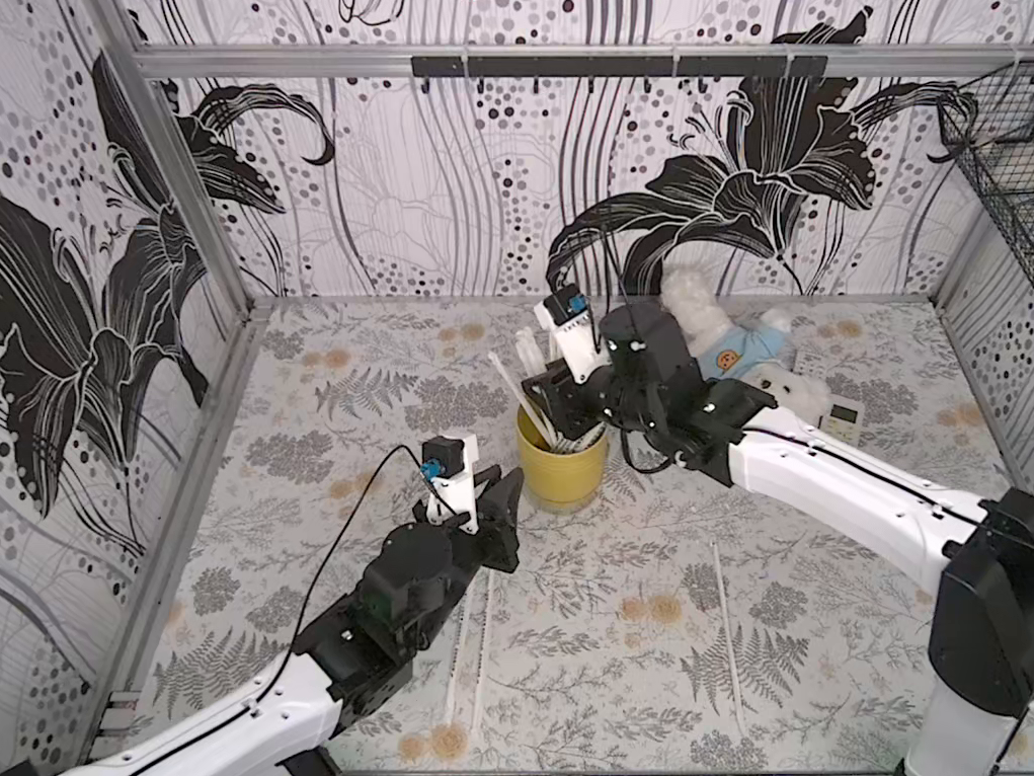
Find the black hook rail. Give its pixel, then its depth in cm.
(419, 66), 92.5 cm
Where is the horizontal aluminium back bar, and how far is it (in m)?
(606, 60), 0.963 m
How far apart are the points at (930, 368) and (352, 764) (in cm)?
97.2
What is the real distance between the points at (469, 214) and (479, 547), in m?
0.620
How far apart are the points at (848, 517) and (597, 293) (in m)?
0.790
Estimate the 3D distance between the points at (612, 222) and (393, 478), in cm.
51.8
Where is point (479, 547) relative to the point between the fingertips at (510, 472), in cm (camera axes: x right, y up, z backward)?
-2.4, -5.7, 9.4
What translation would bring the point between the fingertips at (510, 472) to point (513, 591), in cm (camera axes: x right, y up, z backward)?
-0.4, -16.6, -13.2
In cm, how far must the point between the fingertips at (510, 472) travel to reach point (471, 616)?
22.6
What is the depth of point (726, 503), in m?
1.000
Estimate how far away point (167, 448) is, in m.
1.066
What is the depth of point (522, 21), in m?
0.922
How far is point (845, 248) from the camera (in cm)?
121.0
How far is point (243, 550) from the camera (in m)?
0.959
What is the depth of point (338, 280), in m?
1.244
